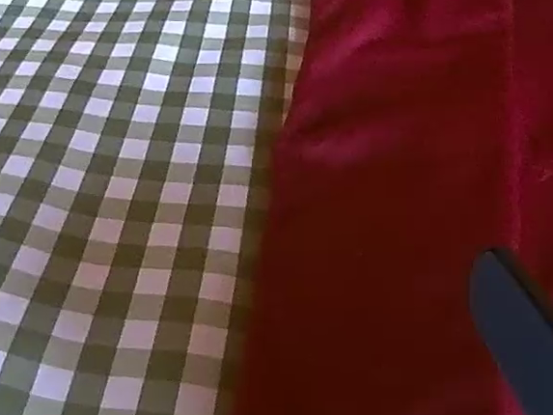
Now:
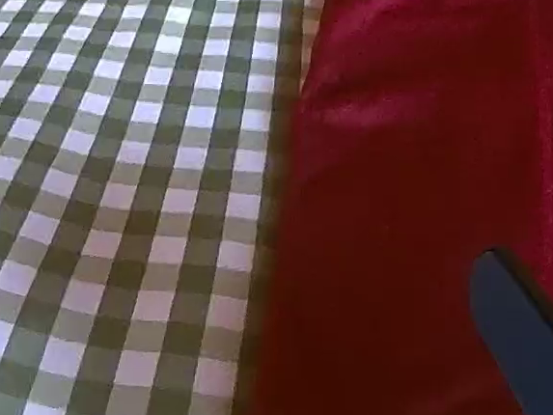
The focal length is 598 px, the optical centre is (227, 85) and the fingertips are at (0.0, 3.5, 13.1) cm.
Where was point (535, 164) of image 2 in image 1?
[507, 192]
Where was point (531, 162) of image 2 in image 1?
[503, 190]
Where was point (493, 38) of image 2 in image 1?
[471, 67]
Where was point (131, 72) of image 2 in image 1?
[120, 110]
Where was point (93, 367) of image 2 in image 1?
[81, 391]
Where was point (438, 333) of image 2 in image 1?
[408, 357]
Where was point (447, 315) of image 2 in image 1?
[417, 340]
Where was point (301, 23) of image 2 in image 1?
[285, 58]
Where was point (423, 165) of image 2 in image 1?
[399, 196]
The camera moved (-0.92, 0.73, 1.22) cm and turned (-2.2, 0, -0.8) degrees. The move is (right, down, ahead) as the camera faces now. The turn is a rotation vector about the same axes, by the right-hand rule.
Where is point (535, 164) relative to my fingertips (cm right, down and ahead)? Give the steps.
In image 1: (507, 192)
Lens distortion: too large to triangulate
Depth by eye ≈ 23.5 cm
Right of the camera ≈ 13.4 cm
Down from the camera ≈ 3.4 cm
From the fingertips = (right, down, depth) - fingertips = (13.4, 3.4, 23.5) - (0.0, 3.5, 13.1) = (13.4, -0.1, 10.4) cm
Is that point where the fingertips would close? no
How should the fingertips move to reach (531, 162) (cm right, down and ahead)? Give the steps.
In image 1: (503, 190)
Lens distortion: too large to triangulate
Depth by eye ≈ 23.7 cm
Right of the camera ≈ 13.3 cm
Down from the camera ≈ 3.4 cm
From the fingertips = (right, down, depth) - fingertips = (13.3, 3.4, 23.7) - (0.0, 3.5, 13.1) = (13.3, -0.1, 10.6) cm
Is that point where the fingertips would close? no
